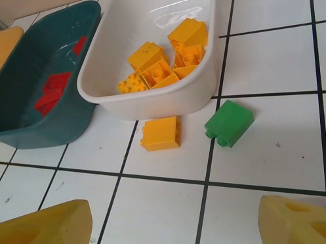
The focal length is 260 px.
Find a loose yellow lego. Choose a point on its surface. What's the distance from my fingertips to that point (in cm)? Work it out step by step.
Where the fingertips would meet: pixel (173, 212), depth ~ 9.3 cm
Loose yellow lego: pixel (160, 133), depth ~ 27.8 cm
Ahead = object depth - fingertip depth = 27.8 - 9.3 = 18.5 cm
Right of the fingertips ~ -1.0 cm
Down from the fingertips ~ -1.7 cm
Straight-line distance = sqrt(ahead**2 + right**2 + down**2) = sqrt(18.5**2 + (-1.0)**2 + (-1.7)**2) = 18.6 cm
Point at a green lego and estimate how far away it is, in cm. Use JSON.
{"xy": [228, 122], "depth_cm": 25.4}
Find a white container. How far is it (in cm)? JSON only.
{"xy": [155, 104], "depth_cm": 26.6}
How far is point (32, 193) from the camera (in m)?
0.325
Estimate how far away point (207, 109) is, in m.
0.290
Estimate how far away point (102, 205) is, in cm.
27.6
